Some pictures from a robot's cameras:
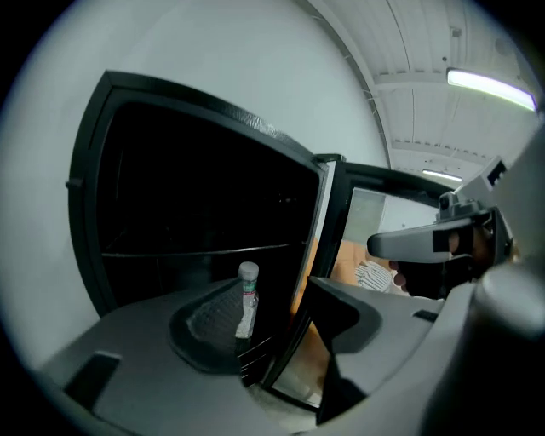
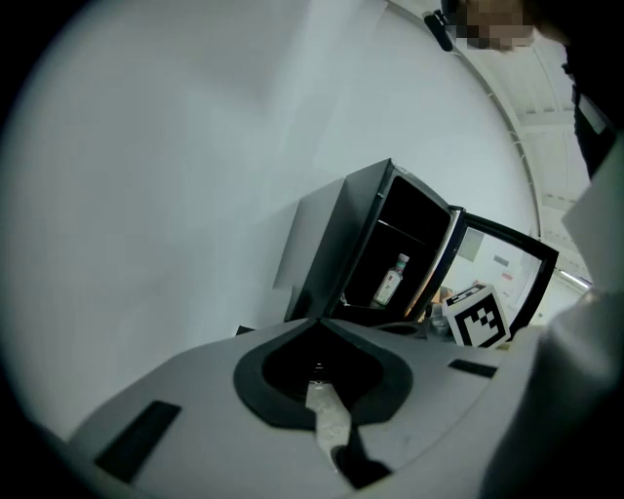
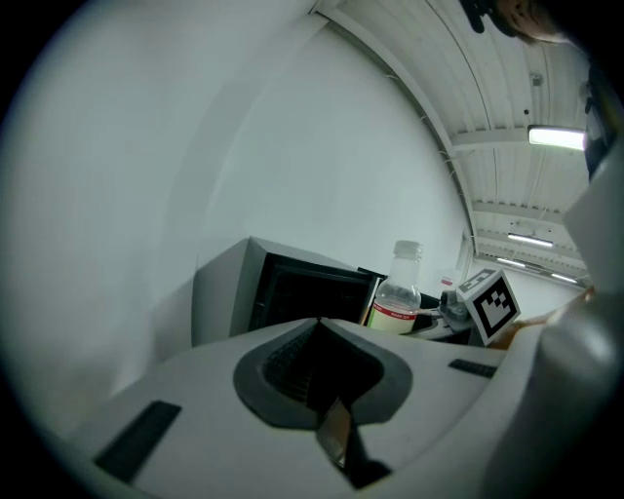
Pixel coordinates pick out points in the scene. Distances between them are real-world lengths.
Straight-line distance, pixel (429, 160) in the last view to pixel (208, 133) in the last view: 1950 millimeters.
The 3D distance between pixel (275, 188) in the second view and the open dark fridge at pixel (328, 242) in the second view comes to 328 millimeters.
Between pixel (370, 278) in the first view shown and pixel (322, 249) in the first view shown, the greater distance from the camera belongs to pixel (370, 278) in the first view shown.
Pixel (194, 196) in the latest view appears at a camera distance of 402 millimeters.
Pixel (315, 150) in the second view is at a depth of 572 millimeters.
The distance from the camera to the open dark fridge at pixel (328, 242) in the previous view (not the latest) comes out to 645 millimeters.
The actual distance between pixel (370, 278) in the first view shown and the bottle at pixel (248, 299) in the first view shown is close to 1295 millimeters.
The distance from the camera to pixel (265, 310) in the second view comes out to 756 millimeters.
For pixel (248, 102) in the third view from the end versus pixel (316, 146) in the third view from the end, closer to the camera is pixel (248, 102) in the third view from the end.
